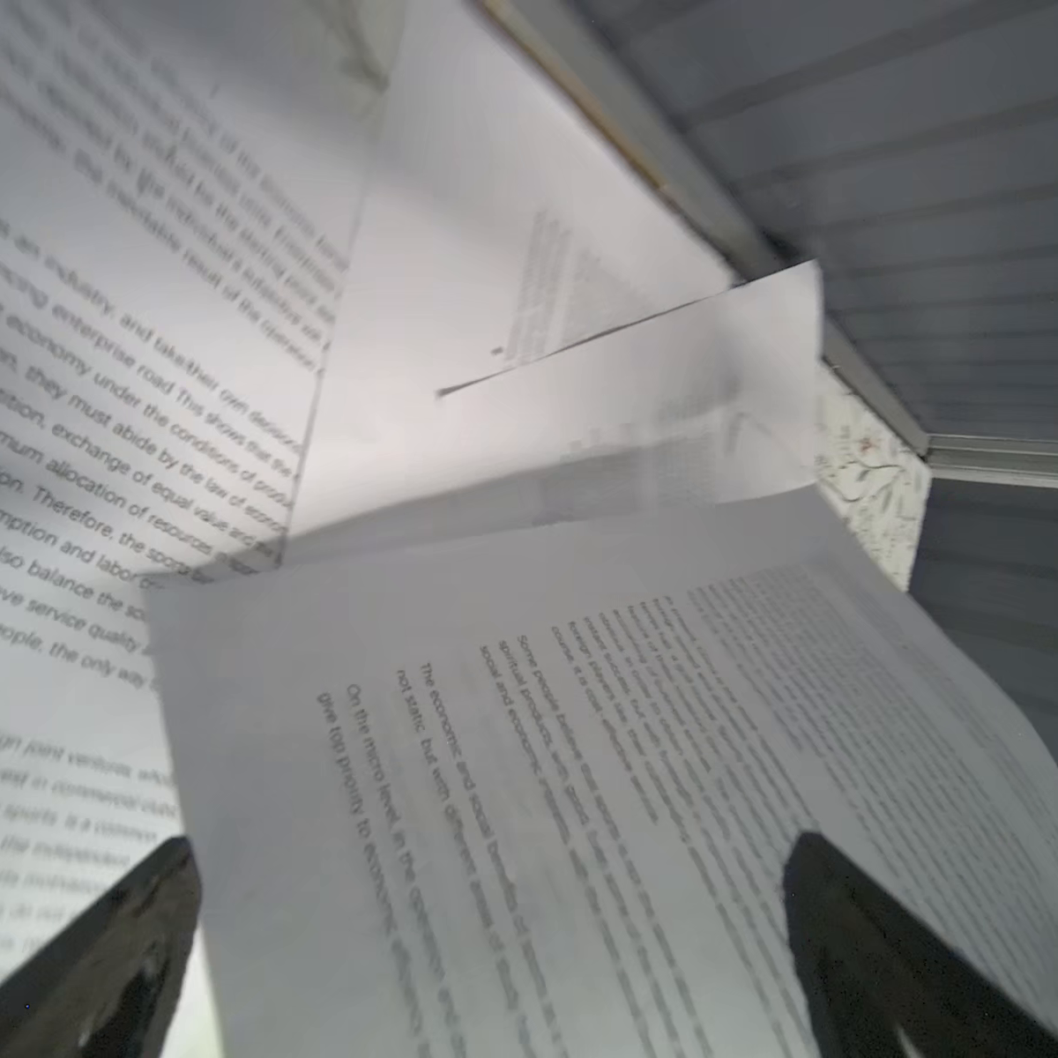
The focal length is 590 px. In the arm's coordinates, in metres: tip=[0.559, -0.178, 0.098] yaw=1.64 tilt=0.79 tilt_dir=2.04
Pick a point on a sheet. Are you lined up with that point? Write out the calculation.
Sheet: pixel (521, 248)
Spot straight below the gripper: (315, 736)
Gap right in the picture ≈ 0.092 m
Gap up in the picture ≈ 0.117 m
Picture right, in the arm's axes = (cos(yaw), sin(yaw)) = (cos(1.64), sin(1.64)) = (-0.069, 0.998)
Picture up, in the arm's axes = (-sin(yaw), cos(yaw)) = (-0.998, -0.069)
Move = gap right × picture right + gap up × picture up = 0.092 × (-0.069, 0.998) + 0.117 × (-0.998, -0.069) = (-0.123, 0.084) m
New position = tip + move = (0.559, -0.178) + (-0.123, 0.084) = (0.436, -0.094) m
Distance to move = √((-0.123)² + 0.084²) = 0.149 m
Lined up (within 0.02 m)? 0.149 ≥ 0.02, so no
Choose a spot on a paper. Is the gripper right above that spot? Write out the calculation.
Paper: pixel (516, 743)
Spot straight below the gripper: (315, 736)
Gap right in the picture ≈ 0.042 m
Gap up in the picture ≈ -0.009 m
Picture right, in the arm's axes = (cos(yaw), sin(yaw)) = (cos(1.64), sin(1.64)) = (-0.069, 0.998)
Picture up, in the arm's axes = (-sin(yaw), cos(yaw)) = (-0.998, -0.069)
Move = gap right × picture right + gap up × picture up = 0.042 × (-0.069, 0.998) + (-0.009) × (-0.998, -0.069) = (0.006, 0.043) m
New position = tip + move = (0.559, -0.178) + (0.006, 0.043) = (0.565, -0.135) m
Distance to move = √(0.006² + 0.043²) = 0.043 m
Lined up (within 0.02 m)? 0.043 ≥ 0.02, so no
